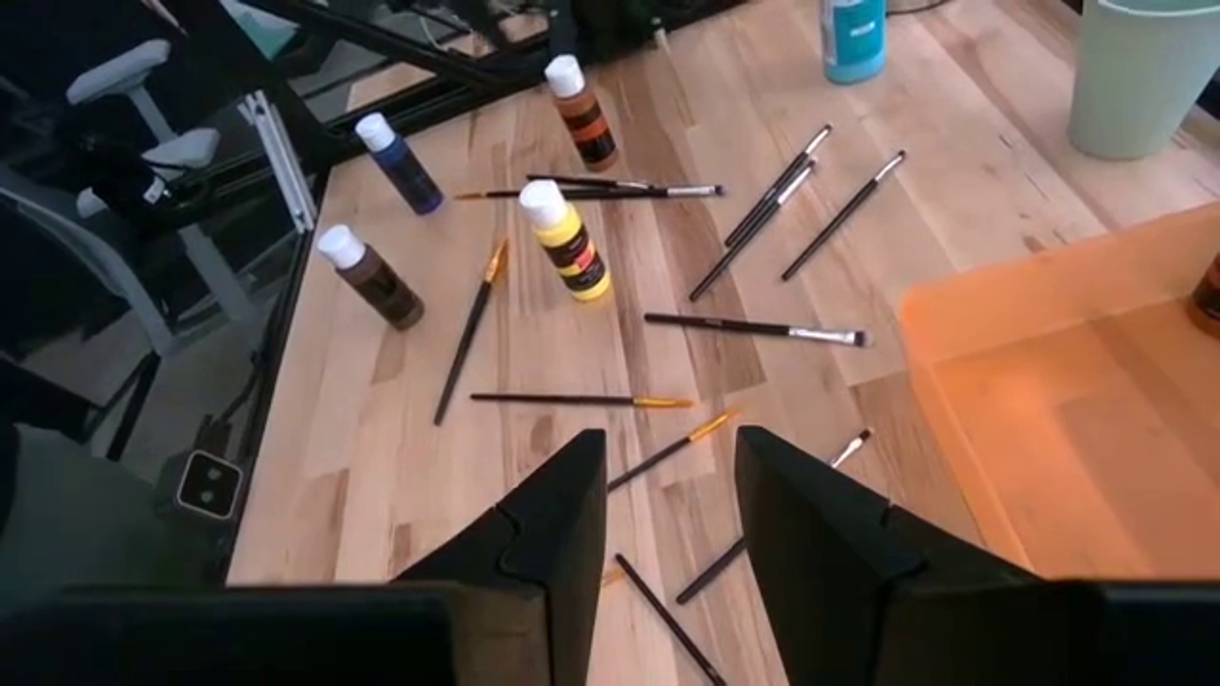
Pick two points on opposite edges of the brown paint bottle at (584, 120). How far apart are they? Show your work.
Real size ≈ 10.3 cm
Edges: (555, 57), (607, 168)
Size in pixels = √((607 - 555)² + (168 - 57)²) = 123 px
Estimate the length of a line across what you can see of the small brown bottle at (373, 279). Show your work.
Real size ≈ 10.0 cm
Edges: (326, 232), (415, 321)
Size in pixels = √((415 - 326)² + (321 - 232)²) = 126 px
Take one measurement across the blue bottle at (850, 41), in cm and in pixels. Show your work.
Real size ≈ 4.8 cm
Edges: (822, 41), (883, 41)
Size in pixels = 883 - 822 = 61 px
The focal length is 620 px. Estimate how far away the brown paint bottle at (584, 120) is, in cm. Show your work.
Depth = focal length × real size / size in pixels = 620 × 10.3 / 123 = 51.9 cm
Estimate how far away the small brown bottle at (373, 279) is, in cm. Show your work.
Depth = focal length × real size / size in pixels = 620 × 10.0 / 126 = 49.2 cm
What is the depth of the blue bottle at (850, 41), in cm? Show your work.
Depth = focal length × real size / size in pixels = 620 × 4.8 / 61 = 48.8 cm
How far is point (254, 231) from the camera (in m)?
0.781
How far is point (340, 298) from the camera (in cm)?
57.9
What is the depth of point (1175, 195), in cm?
37.1
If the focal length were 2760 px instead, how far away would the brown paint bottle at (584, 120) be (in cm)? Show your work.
Depth = focal length × real size / size in pixels = 2760 × 10.3 / 123 = 231.1 cm
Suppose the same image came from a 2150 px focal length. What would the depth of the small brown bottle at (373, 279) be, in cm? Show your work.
Depth = focal length × real size / size in pixels = 2150 × 10.0 / 126 = 170.6 cm
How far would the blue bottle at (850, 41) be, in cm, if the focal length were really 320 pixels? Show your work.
Depth = focal length × real size / size in pixels = 320 × 4.8 / 61 = 25.2 cm
